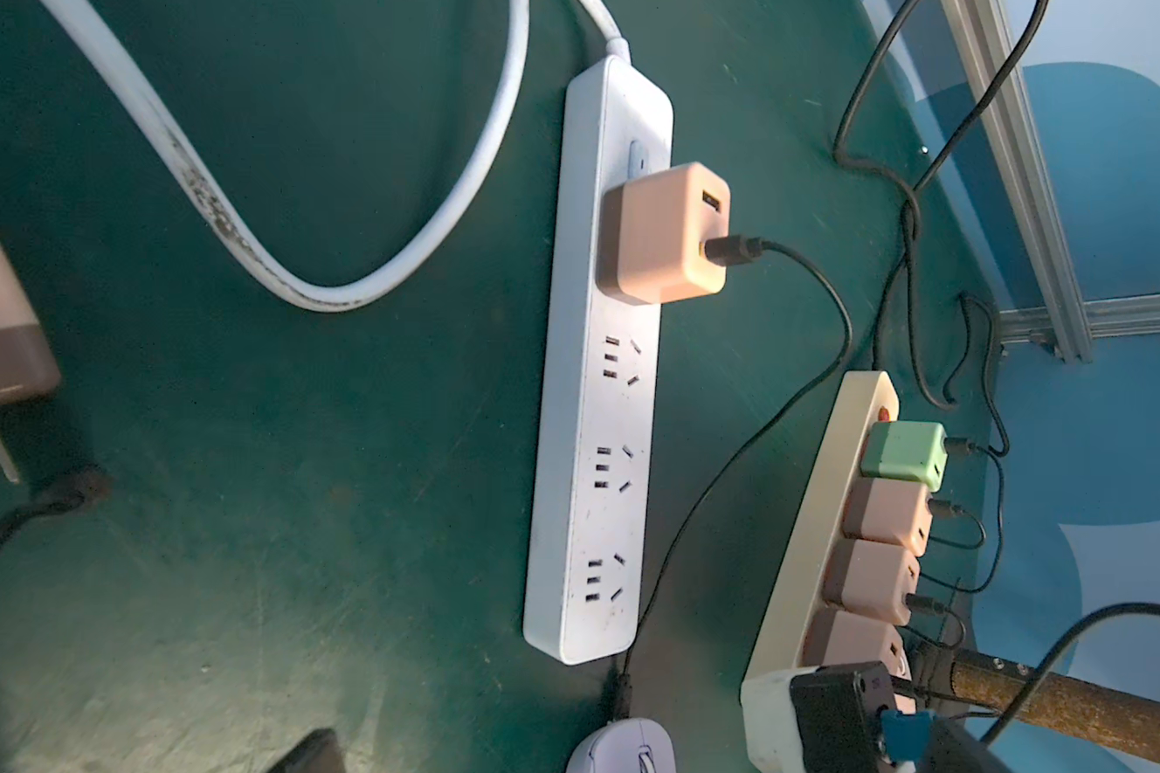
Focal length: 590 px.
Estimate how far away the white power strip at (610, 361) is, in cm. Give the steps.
Real size: about 4.6 cm
Edges: (545, 356), (655, 365)
Size in pixels = sqrt((655 - 545)^2 + (365 - 356)^2) = 110 px
Depth = focal length * real size / size in pixels = 590 * 4.6 / 110 = 24.7 cm
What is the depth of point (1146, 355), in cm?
71.0
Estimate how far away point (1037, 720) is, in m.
0.572
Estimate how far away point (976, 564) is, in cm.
70.2
